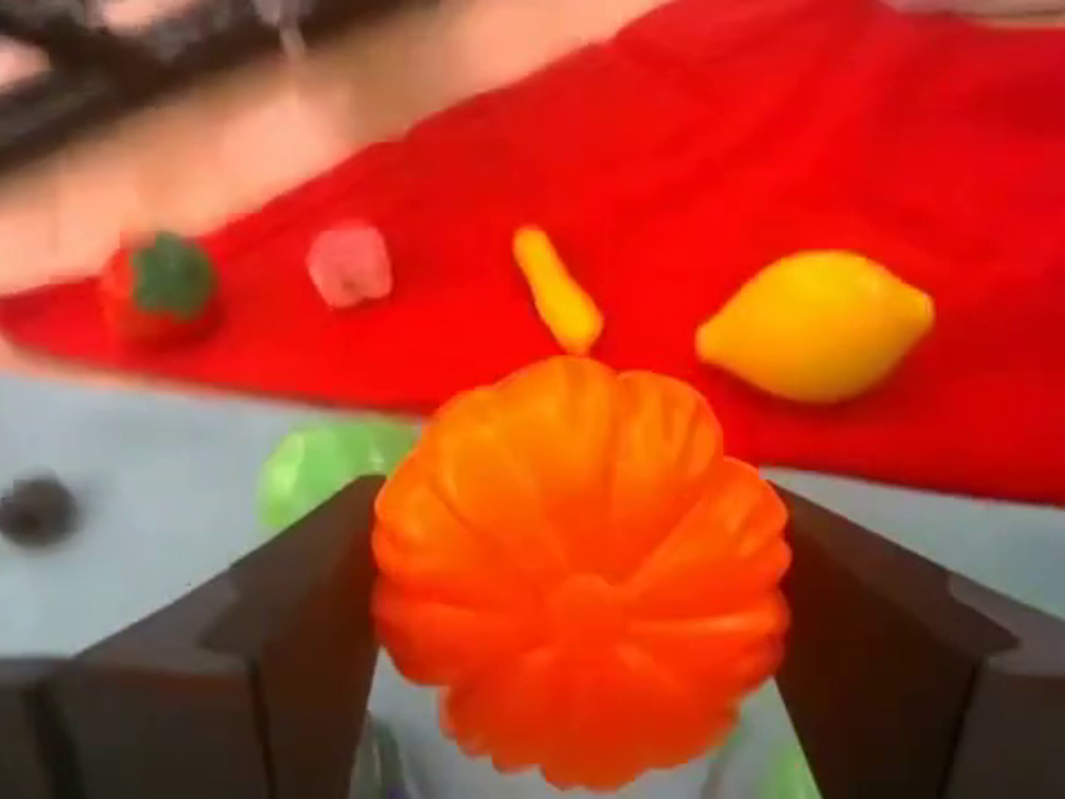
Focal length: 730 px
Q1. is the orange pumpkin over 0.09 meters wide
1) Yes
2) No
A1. 2

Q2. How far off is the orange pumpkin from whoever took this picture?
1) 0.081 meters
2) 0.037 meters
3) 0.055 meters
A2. 1

